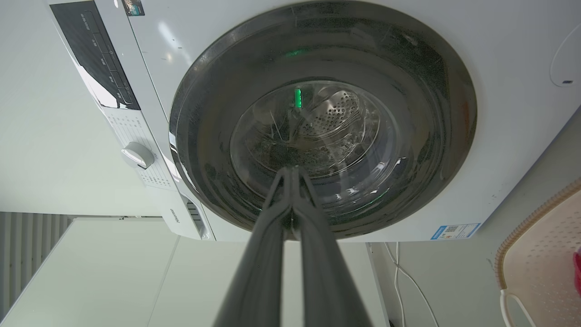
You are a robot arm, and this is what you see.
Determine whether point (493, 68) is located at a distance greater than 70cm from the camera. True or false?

False.

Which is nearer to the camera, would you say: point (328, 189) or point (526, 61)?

Point (526, 61).

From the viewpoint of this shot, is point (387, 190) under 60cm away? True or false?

True.

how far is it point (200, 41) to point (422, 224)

59.9cm.

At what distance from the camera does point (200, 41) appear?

29.5cm.

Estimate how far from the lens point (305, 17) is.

26.5cm.

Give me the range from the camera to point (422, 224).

54.5cm.

